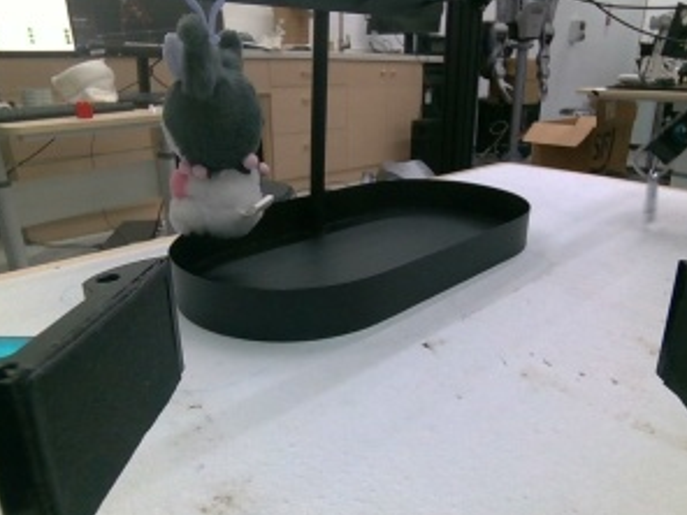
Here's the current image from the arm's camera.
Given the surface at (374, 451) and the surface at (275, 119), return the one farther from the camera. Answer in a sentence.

The surface at (275, 119) sits farther back.

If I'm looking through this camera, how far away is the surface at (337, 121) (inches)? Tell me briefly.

About 123.3 in from the camera.

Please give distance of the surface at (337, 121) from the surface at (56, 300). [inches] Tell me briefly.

About 116.3 in, straight-line.

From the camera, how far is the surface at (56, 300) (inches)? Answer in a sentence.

I'd say 12.3 in.

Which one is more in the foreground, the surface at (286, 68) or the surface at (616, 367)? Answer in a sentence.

The surface at (616, 367) sits closer.

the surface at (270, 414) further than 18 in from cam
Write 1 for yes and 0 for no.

0

